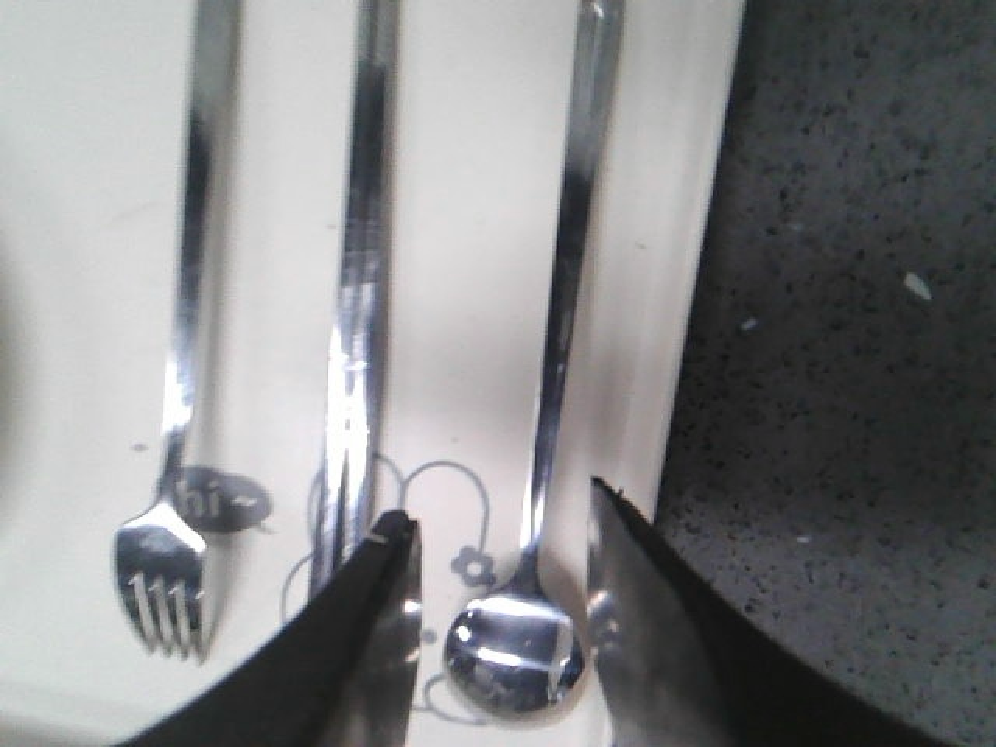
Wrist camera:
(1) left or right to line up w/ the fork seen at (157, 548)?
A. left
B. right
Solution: A
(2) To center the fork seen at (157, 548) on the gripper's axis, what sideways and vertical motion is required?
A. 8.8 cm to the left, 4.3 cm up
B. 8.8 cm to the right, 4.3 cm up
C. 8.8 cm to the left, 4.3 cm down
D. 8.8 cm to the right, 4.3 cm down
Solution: C
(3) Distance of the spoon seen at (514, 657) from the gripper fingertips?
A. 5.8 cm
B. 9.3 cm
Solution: B
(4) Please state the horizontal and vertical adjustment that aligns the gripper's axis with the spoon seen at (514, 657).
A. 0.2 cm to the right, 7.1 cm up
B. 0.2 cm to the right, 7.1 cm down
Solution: B
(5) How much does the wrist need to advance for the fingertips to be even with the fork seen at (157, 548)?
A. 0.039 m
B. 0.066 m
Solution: B
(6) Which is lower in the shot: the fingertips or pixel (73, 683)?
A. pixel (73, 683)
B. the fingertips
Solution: A
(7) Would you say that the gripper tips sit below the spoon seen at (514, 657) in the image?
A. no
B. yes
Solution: A
